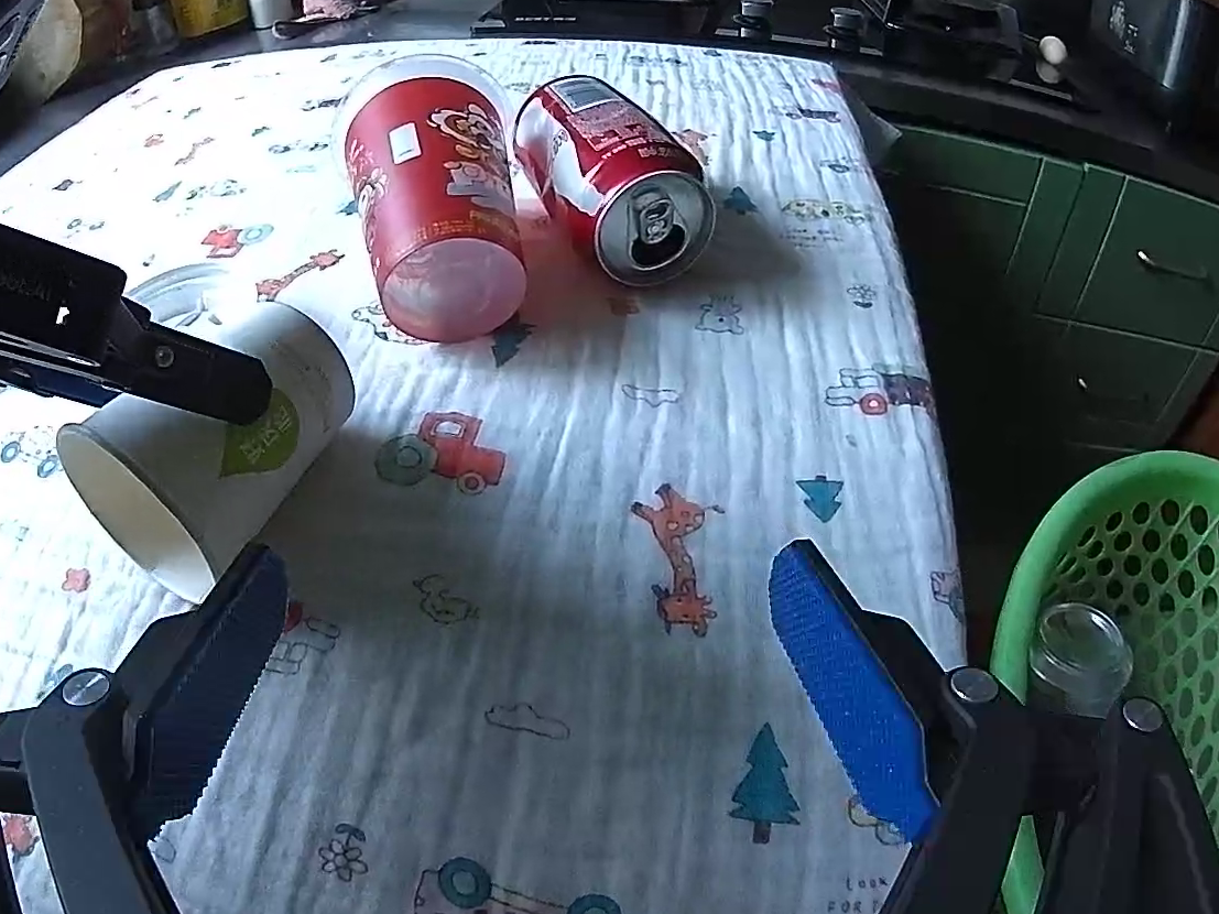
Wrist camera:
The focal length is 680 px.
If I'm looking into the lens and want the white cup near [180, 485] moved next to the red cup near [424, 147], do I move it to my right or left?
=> left
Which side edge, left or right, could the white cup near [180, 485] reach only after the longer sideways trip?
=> right
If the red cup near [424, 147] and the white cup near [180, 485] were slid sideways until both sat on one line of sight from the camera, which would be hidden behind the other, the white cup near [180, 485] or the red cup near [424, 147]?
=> the red cup
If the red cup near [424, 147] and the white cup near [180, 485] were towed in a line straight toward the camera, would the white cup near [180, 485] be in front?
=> yes
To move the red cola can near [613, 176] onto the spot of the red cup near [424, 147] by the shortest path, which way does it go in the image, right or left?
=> left
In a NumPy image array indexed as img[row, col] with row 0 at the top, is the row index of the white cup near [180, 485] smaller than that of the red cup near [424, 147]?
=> no
